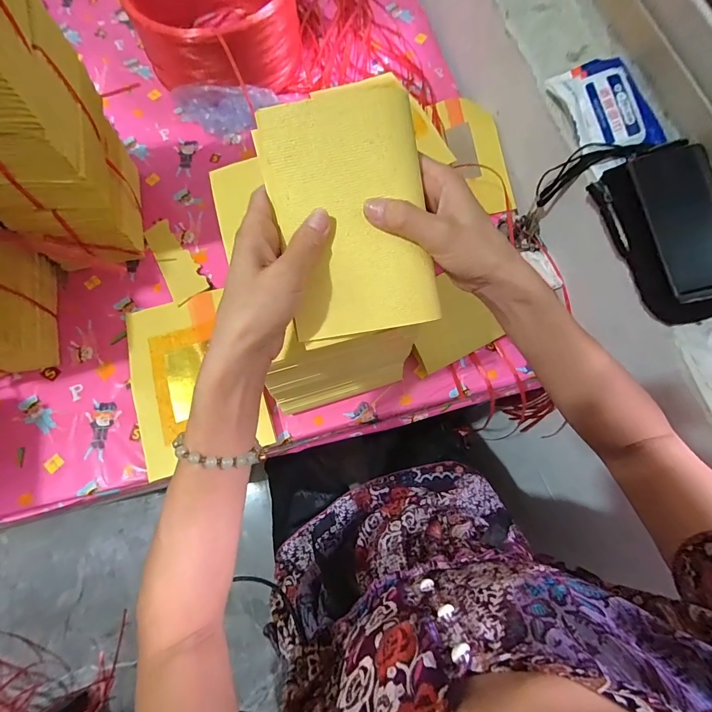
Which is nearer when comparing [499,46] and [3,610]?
[499,46]

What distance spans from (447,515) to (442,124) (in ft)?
2.034

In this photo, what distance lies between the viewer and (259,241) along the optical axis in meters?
0.249

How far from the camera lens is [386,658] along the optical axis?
0.810 ft

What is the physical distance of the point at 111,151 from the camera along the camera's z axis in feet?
1.646

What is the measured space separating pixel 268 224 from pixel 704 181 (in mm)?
493

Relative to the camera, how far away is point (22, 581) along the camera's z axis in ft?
3.499

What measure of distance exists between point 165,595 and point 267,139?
12.74 inches

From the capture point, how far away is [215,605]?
277mm

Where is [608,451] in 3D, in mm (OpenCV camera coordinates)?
(241, 91, 358)

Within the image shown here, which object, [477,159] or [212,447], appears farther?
[477,159]

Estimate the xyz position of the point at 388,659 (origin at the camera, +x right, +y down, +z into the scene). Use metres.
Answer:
(0.021, 0.199, 0.246)

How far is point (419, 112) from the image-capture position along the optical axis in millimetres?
628

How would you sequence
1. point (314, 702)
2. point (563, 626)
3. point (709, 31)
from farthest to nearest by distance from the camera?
point (709, 31), point (314, 702), point (563, 626)

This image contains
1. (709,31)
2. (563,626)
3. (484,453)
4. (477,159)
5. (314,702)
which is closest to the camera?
(563,626)

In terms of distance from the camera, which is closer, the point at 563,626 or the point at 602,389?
the point at 563,626

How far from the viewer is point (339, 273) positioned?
27.4cm

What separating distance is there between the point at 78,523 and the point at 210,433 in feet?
4.065

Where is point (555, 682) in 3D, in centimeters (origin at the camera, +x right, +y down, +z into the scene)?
(10.1, 16.6, 19.0)

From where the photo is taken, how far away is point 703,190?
42.5cm

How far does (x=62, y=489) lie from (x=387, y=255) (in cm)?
50.8

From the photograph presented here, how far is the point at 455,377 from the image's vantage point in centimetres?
51.4

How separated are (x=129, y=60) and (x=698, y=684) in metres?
1.034
